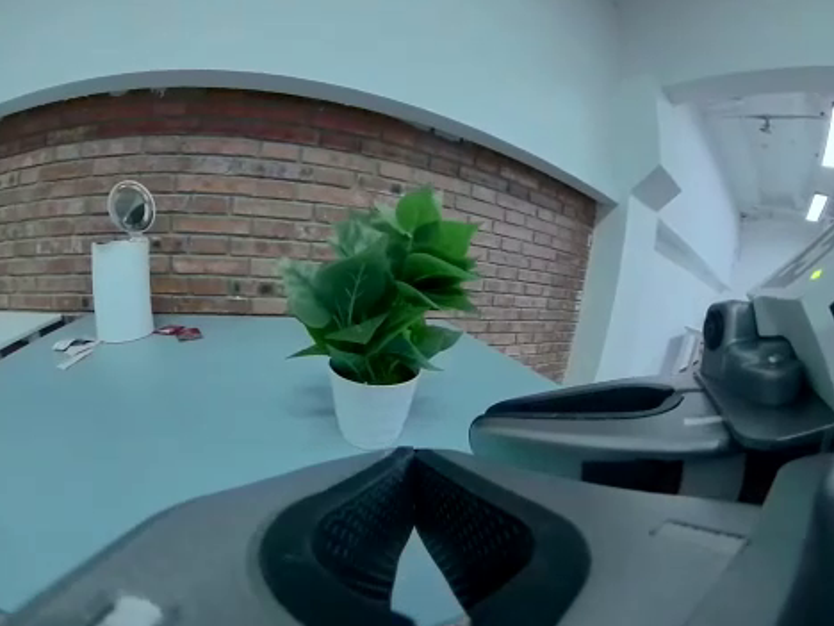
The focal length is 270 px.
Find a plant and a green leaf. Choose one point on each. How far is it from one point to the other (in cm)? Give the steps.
Plant: pixel (403, 263), depth ≈ 23.7 cm
Green leaf: pixel (296, 275), depth ≈ 22.4 cm
Offset in the image plane ≈ 9.4 cm
Depth offset = 23.7 − 22.4 = 1.3 cm
Total distance = √(offset in the image plane² + depth offset²) = √(9.4² + 1.3²) = 9.5 cm
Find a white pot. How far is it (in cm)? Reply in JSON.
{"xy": [367, 411], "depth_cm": 26.9}
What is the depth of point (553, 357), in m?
1.326
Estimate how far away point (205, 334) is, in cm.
54.0
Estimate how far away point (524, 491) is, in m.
0.064
